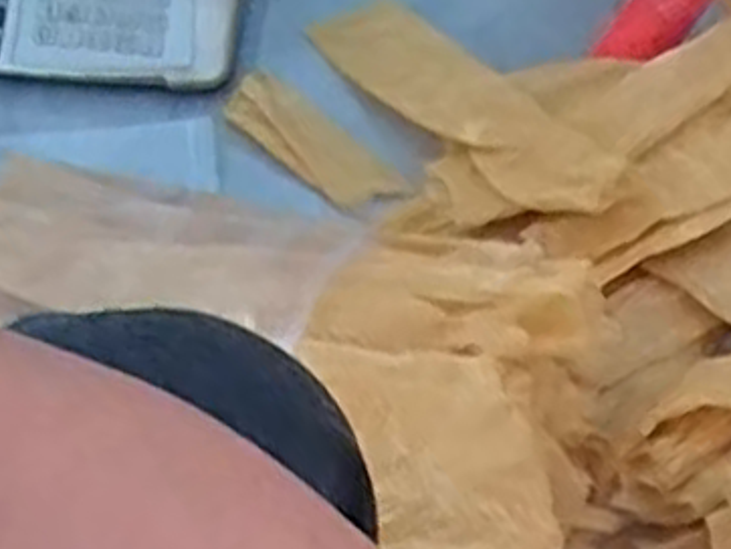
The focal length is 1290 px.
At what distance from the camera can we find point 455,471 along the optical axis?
0.575 meters

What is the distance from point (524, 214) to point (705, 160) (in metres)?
0.139

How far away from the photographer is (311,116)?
985mm

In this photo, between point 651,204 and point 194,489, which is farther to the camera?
point 651,204

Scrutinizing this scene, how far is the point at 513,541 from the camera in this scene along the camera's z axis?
55.6cm

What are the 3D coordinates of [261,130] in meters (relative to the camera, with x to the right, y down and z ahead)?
(-0.080, -0.111, 0.985)

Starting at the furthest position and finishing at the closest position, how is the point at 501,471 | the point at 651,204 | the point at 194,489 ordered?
1. the point at 651,204
2. the point at 501,471
3. the point at 194,489

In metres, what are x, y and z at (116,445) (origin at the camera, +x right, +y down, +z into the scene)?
(-0.054, 0.037, 0.276)

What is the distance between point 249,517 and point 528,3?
3.198 feet

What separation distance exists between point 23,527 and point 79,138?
2.459 ft

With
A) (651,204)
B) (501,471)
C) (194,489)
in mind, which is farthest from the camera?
(651,204)

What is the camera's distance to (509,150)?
930 millimetres

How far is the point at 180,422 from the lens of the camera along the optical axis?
290mm

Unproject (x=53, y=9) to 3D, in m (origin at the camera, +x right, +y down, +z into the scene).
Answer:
(-0.242, -0.206, 0.981)

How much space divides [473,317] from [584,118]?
1.096 ft

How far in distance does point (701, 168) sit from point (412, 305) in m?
0.336

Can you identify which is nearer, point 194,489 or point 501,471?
point 194,489

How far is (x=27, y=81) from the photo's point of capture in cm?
99.9

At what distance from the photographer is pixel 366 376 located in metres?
0.634

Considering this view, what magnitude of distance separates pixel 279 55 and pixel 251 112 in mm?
145

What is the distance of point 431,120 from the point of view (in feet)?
3.142

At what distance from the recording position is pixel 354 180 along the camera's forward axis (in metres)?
0.997

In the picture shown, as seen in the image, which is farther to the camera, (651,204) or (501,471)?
(651,204)
